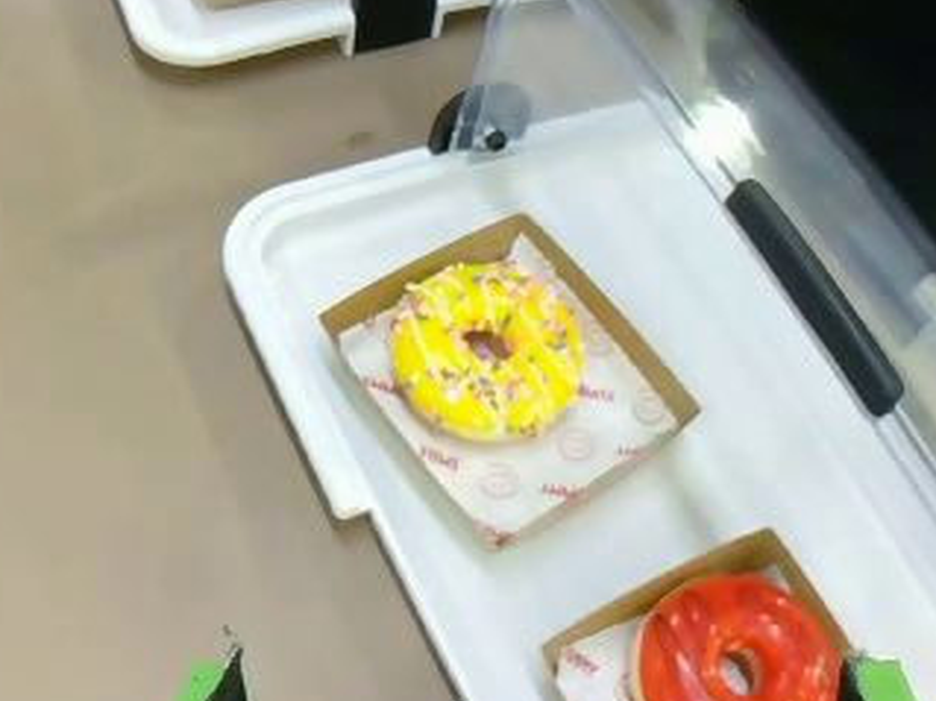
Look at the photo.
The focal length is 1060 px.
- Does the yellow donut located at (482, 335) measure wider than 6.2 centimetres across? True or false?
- true
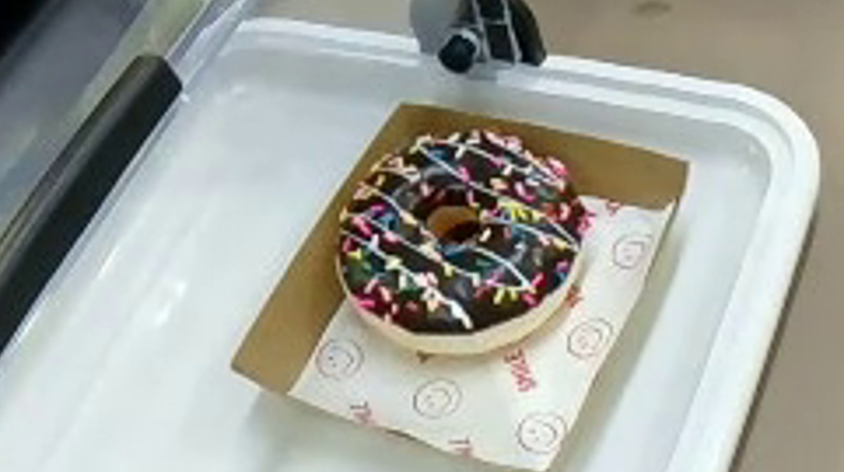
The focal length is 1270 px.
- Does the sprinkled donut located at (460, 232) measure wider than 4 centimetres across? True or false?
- true
